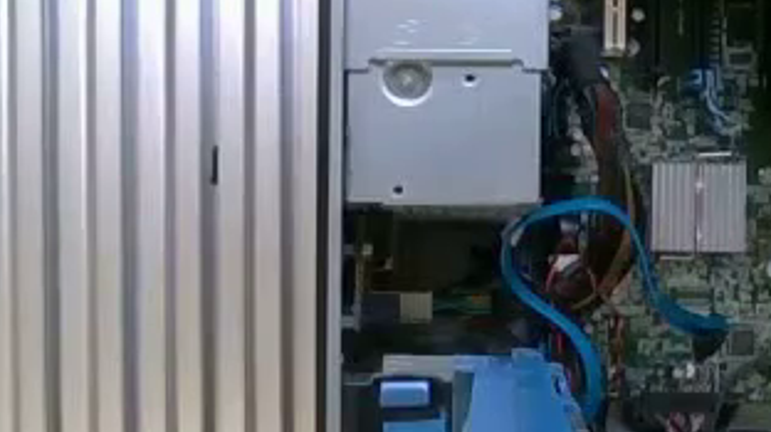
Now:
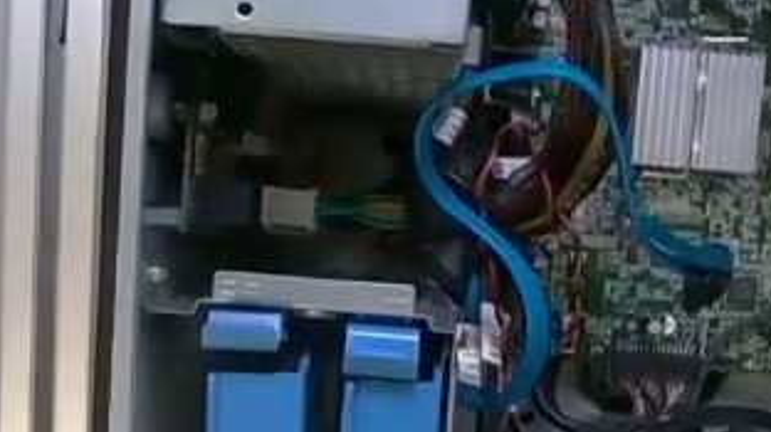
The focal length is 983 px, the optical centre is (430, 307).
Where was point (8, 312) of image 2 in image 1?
[184, 390]
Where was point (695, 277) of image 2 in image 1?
[701, 337]
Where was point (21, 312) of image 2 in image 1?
[193, 389]
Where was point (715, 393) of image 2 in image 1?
[729, 421]
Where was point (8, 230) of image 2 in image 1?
[182, 328]
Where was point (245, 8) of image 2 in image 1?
[398, 190]
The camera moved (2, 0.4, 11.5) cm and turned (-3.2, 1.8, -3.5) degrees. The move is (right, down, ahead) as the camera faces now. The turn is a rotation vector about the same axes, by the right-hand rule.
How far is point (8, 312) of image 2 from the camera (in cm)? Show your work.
Same point in image 1: (184, 390)
Lens distortion: small
Without the rotation = (184, 390) rotated by (3.2, -1.8, 3.5) degrees = (149, 319)
Disparity in x = 149 − 8 = 141 px
Pixels from centre = 149 − 430 = -281 px
Depth = (focal length × move right − pixels from centre × move ahead) / disparity = (983 × 2 − (-281) × 11.5) / 141 = (1966 − (-3231.5)) / 141 = 5197.5 / 141 = 36.9 cm
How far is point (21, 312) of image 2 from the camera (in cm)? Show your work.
Same point in image 1: (193, 389)
Lens distortion: small
Without the rotation = (193, 389) rotated by (3.2, -1.8, 3.5) degrees = (158, 319)
Disparity in x = 158 − 21 = 137 px
Pixels from centre = 158 − 430 = -272 px
Depth = (focal length × move right − pixels from centre × move ahead) / disparity = (983 × 2 − (-272) × 11.5) / 137 = (1966 − (-3128)) / 137 = 5094 / 137 = 37.2 cm
